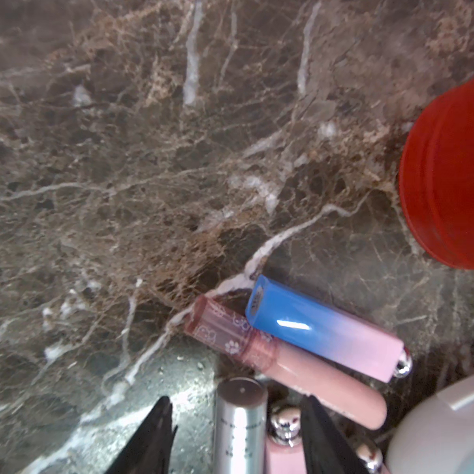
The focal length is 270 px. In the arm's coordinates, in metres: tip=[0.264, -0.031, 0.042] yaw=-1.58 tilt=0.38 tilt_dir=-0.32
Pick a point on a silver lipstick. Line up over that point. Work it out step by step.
Silver lipstick: at (239, 410)
Where the gripper would land: (232, 357)
Offset right in the picture ≈ 0.003 m
Offset up in the picture ≈ -0.019 m
Picture right, in the arm's axes = (cos(yaw), sin(yaw)) = (cos(-1.58), sin(-1.58)) = (-0.009, -1.000)
Picture up, in the arm's axes = (-sin(yaw), cos(yaw)) = (1.000, -0.009)
Move = offset right × picture right + offset up × picture up = 0.003 × (-0.009, -1.000) + (-0.019) × (1.000, -0.009) = (-0.019, -0.003) m
Target = tip + move = (0.264, -0.031) + (-0.019, -0.003) = (0.245, -0.034) m
Distance to move = √((-0.019)² + (-0.003)²) = 0.019 m
Lined up already (within 0.02 m)? 0.019 < 0.02, so yes
